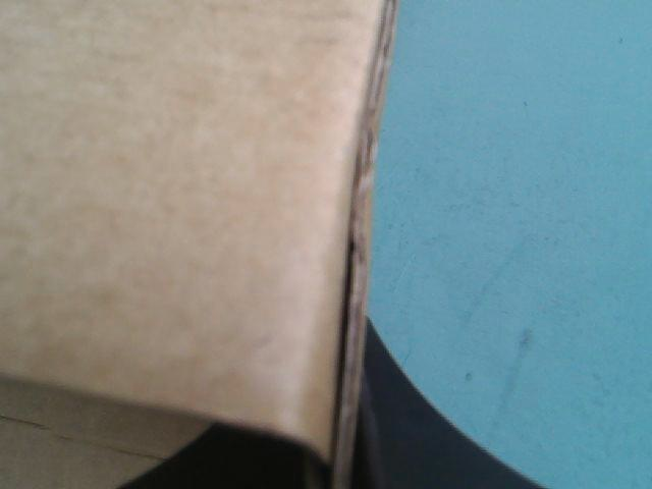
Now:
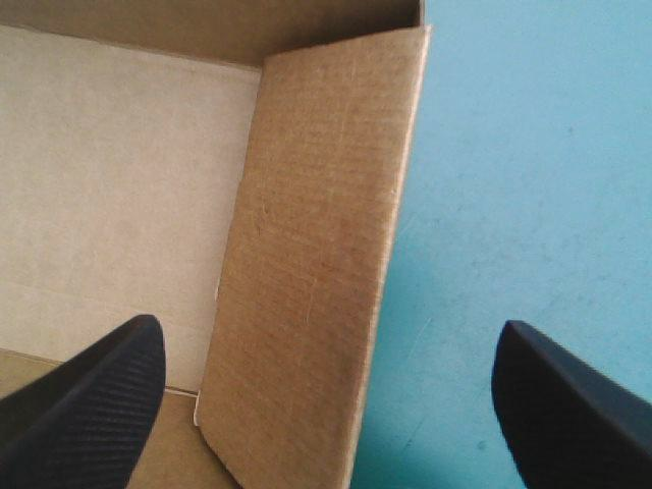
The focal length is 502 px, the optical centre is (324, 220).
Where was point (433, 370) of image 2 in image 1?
[418, 302]
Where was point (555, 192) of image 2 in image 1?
[516, 151]
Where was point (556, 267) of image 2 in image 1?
[523, 212]
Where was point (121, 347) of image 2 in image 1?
on the gripper
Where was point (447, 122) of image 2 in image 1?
[421, 95]
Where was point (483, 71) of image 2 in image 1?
[448, 61]
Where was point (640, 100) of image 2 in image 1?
[575, 87]
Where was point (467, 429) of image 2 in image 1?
[453, 360]
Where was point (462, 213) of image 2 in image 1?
[437, 166]
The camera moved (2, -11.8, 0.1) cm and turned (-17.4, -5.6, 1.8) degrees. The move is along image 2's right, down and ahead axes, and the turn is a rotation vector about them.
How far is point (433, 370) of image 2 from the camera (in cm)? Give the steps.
Match in image 1: (418, 302)
Lens distortion: small
Corrected for the turn = (418, 302) rotated by (17.4, 5.6, -1.8) degrees = (470, 145)
Disparity in y = 145 − 370 = -225 px
Pixels from centre = 145 − 220 = -75 px
Depth = (focal length × move down − pixels from centre × move ahead) ÷ disparity = (502 × (-11.8) − (-75) × 0.1) ÷ (-225) = (-5923.6 − (-7.5)) ÷ (-225) = -5916.1 ÷ (-225) = 26.3 cm
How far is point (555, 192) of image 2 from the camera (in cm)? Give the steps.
Match in image 1: (516, 151)
Lens distortion: small
Corrected for the turn = (516, 151) rotated by (17.4, 5.6, -1.8) degrees = (593, -32)
Disparity in y = -32 − 192 = -224 px
Pixels from centre = -32 − 220 = -252 px
Depth = (focal length × move down − pixels from centre × move ahead) ÷ disparity = (502 × (-11.8) − (-252) × 0.1) ÷ (-224) = (-5923.6 − (-25.2)) ÷ (-224) = -5898.4 ÷ (-224) = 26.3 cm
